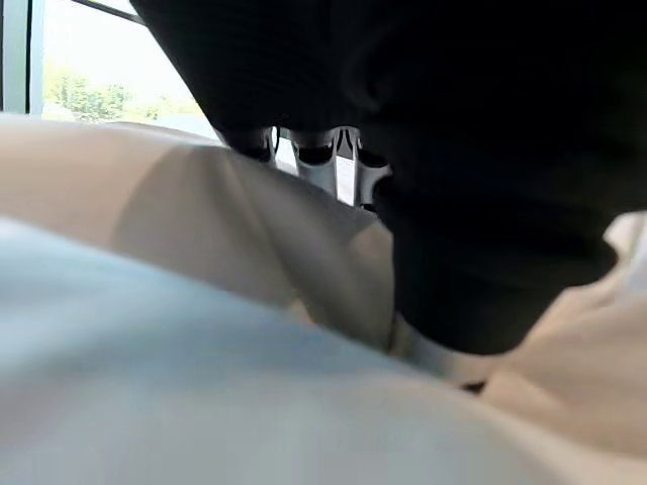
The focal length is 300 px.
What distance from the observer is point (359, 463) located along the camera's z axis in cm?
5.7

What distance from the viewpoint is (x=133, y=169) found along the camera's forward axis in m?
0.105

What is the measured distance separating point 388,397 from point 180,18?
92mm

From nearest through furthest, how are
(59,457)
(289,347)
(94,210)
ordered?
(59,457)
(289,347)
(94,210)

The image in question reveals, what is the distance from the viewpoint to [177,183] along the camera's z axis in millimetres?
104

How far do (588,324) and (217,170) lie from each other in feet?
0.452

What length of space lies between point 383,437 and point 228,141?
0.332 feet

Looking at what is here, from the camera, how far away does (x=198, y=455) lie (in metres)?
0.054

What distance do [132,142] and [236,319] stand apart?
81 mm

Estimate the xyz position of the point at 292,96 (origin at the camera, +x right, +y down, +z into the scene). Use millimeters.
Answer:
(-10, -39, 77)

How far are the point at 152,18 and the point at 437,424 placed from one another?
107 mm

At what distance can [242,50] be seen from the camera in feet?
0.222

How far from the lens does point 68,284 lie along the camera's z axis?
2.98 inches

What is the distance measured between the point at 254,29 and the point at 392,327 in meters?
0.082

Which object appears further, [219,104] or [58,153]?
[58,153]

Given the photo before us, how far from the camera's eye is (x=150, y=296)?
77 millimetres

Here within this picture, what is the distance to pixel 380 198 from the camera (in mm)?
71

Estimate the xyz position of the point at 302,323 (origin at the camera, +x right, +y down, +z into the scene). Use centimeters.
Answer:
(-0.8, 2.0, 8.4)

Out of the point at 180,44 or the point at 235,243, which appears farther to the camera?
the point at 235,243

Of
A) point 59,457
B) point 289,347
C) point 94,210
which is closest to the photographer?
point 59,457

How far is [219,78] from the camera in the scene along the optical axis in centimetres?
7.7

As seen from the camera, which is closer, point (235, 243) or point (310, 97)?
point (310, 97)

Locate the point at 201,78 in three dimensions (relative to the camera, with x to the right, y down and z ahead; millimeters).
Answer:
(-33, -45, 79)
